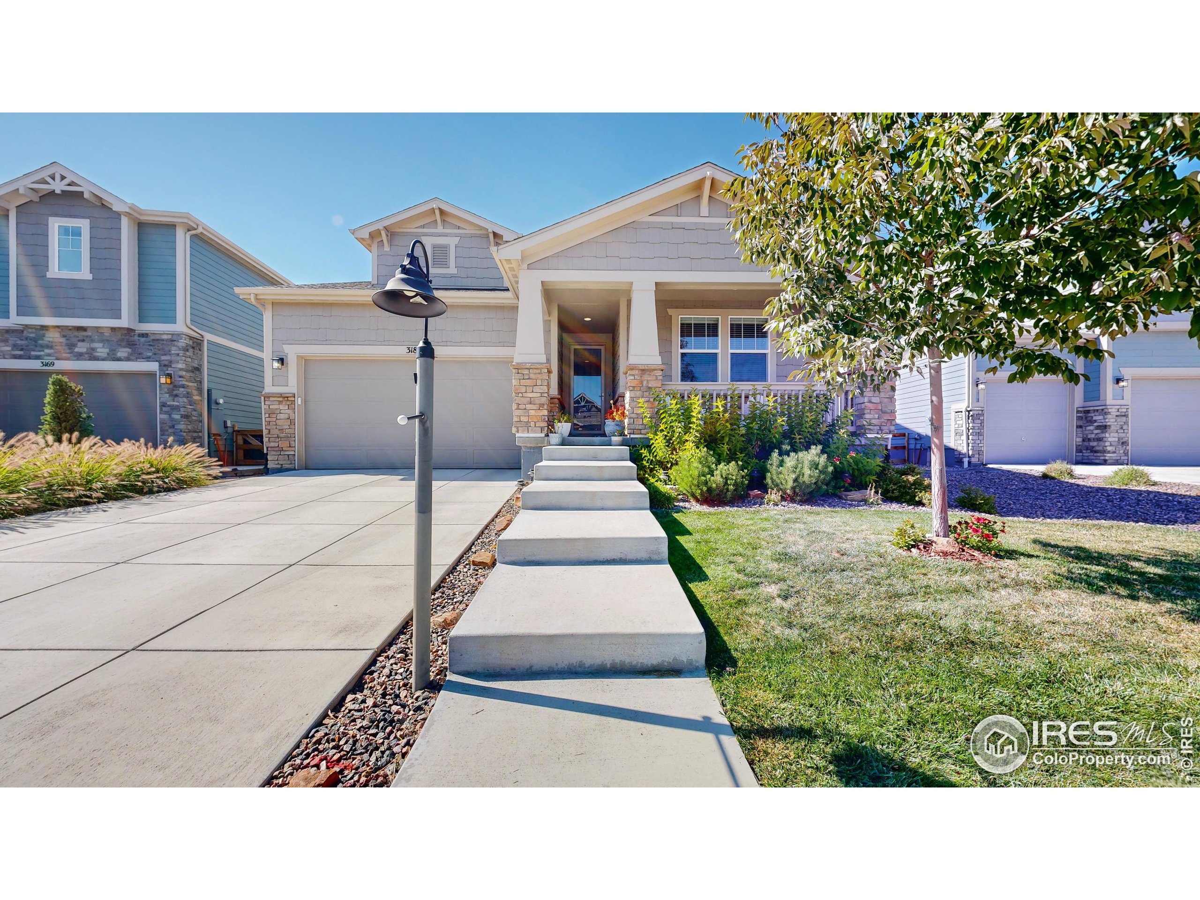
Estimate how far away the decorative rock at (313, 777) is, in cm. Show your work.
Edges: (290, 778), (340, 777)
Actual span ≈ 16.8 cm
Apparent span = sqrt((340 - 290)^2 + (778 - 777)^2) = 50 px
Focal length ≈ 450 px
Depth = focal length * actual span / apparent span = 450 * 16.8 / 50 = 151.2 cm
